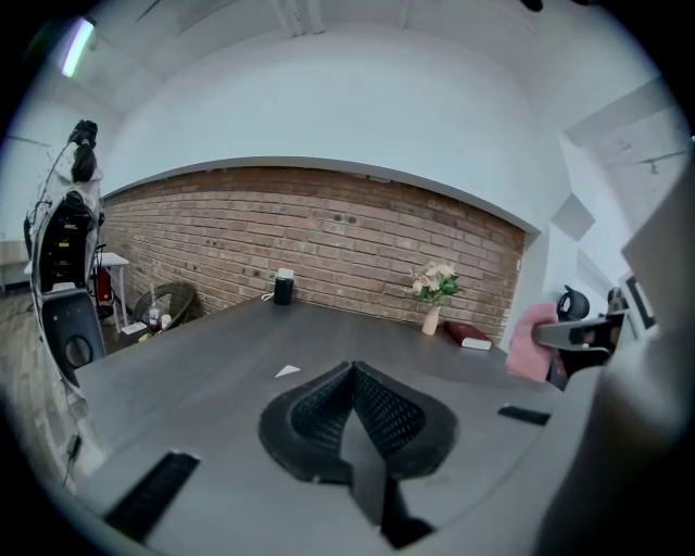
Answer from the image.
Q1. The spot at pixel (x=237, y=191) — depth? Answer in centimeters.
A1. 78.1cm

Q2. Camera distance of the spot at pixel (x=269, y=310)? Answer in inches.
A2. 24.2in

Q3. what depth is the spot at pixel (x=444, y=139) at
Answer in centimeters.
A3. 56.7cm

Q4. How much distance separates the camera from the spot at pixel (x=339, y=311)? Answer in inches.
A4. 31.1in

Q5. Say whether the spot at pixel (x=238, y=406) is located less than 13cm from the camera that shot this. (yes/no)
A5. no

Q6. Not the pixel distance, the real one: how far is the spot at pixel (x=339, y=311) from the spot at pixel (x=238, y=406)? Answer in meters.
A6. 0.615m

